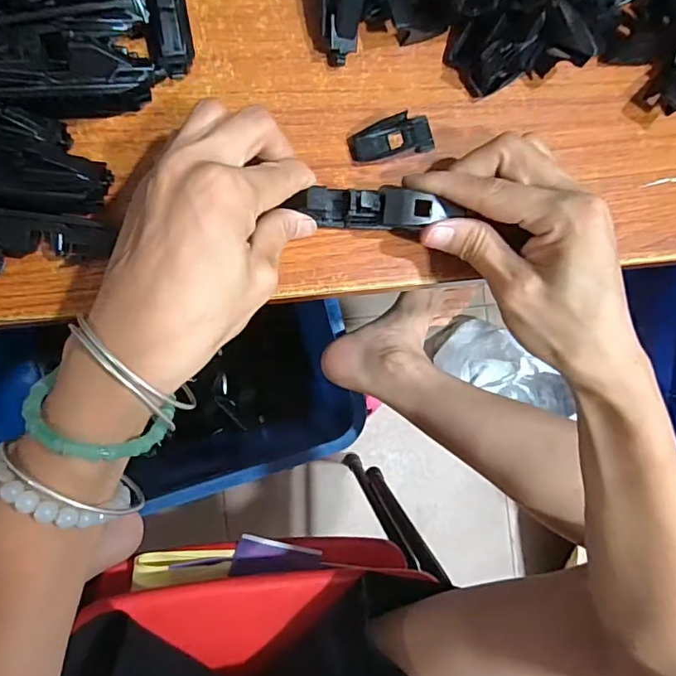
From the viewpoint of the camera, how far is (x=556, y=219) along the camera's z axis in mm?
212

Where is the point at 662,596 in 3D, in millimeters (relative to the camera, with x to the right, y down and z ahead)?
(157, 126, 256)

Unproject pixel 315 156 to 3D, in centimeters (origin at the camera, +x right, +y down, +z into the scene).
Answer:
(-1.3, -9.2, 24.9)

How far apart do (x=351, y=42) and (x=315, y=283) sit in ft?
0.395

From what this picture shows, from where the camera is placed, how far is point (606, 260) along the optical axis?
0.213 m

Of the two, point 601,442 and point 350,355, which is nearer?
point 601,442

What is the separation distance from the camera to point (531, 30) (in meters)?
0.255

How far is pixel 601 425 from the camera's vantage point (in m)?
0.247

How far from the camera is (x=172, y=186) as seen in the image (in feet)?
0.557

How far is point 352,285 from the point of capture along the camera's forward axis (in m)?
0.252

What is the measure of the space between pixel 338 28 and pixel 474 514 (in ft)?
2.777

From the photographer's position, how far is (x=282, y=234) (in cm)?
21.6

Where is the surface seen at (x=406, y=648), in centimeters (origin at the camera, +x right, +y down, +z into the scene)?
(4.9, 23.1, 37.8)

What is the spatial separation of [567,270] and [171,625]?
0.421 m

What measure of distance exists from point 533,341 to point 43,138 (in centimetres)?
23.2

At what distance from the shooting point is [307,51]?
0.248 m

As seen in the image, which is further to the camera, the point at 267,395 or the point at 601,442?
the point at 267,395

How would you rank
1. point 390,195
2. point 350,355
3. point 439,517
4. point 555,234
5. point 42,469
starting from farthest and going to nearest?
point 439,517 → point 350,355 → point 390,195 → point 555,234 → point 42,469

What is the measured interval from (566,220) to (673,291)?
0.598m

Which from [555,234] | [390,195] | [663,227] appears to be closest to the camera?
[555,234]

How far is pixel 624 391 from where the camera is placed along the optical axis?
22.9cm

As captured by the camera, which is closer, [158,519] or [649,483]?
[649,483]
